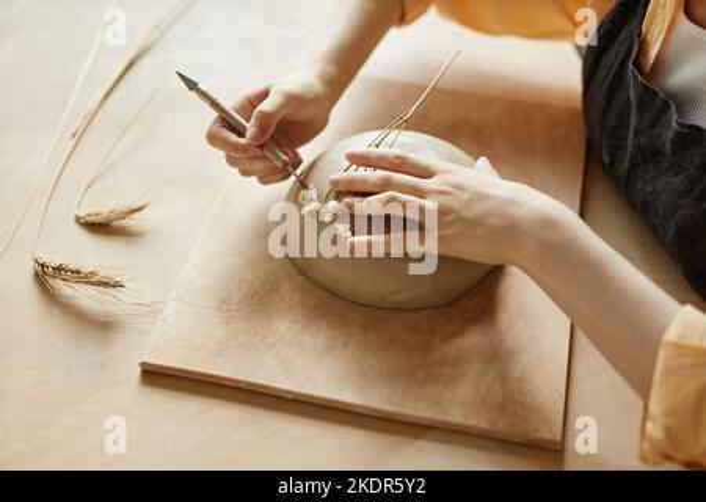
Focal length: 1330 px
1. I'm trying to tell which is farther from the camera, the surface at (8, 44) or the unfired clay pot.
The surface at (8, 44).
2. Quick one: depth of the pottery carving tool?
1100 millimeters.
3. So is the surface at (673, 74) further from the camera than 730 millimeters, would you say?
Yes.
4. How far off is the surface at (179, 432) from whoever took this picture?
997 millimeters.
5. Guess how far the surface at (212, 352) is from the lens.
1036 millimeters.
